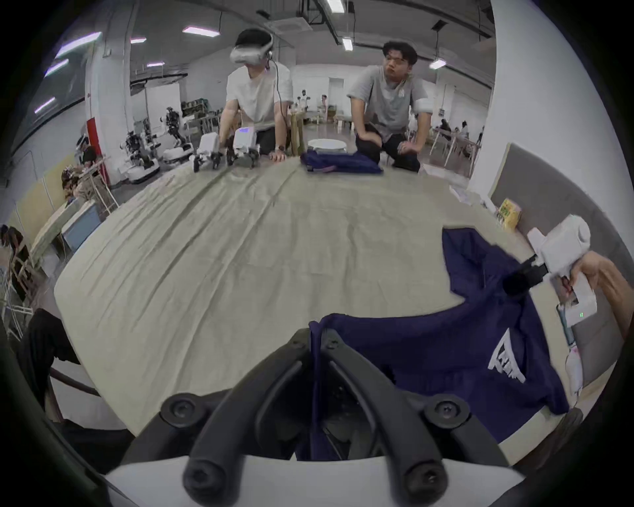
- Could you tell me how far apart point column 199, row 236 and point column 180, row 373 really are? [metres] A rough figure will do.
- 0.31 metres
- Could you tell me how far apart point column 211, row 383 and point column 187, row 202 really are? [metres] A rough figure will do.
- 0.56 metres
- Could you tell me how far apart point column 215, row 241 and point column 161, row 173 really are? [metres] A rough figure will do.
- 3.46 metres
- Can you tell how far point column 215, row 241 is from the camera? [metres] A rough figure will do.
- 0.39 metres
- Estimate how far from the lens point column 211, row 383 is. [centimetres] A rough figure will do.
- 19 centimetres
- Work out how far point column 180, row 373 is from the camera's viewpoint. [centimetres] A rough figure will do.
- 19 centimetres
